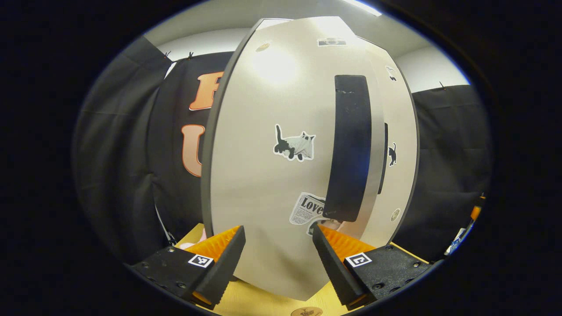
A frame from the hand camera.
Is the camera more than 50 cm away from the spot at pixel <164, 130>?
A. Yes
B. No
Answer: A.
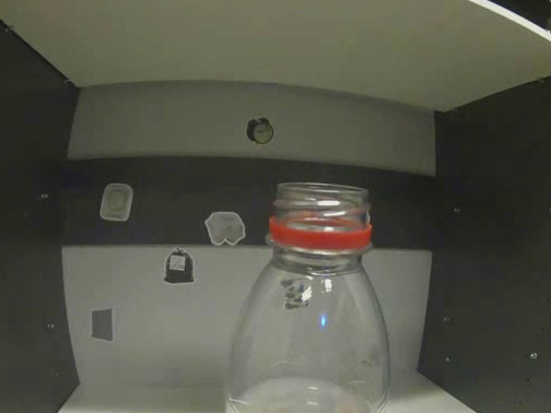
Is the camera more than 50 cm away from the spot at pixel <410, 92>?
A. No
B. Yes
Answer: A.
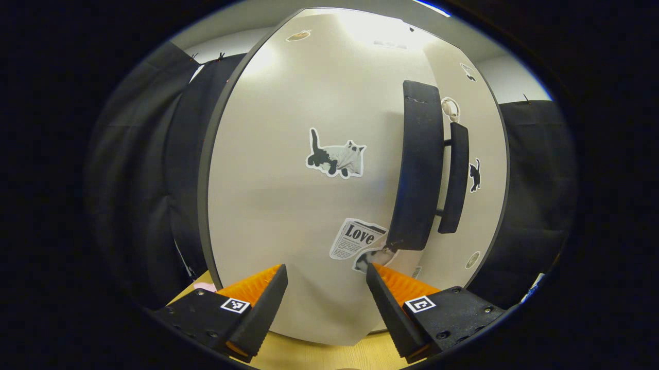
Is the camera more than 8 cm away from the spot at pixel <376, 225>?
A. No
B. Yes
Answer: B.
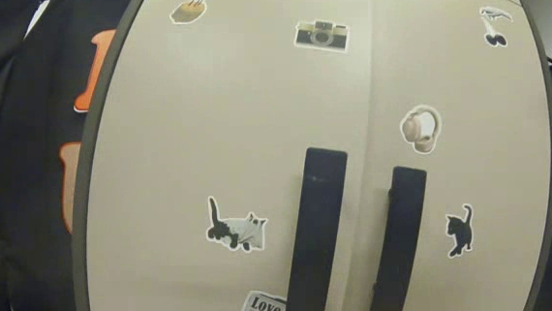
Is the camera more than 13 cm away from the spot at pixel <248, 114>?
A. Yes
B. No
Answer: A.
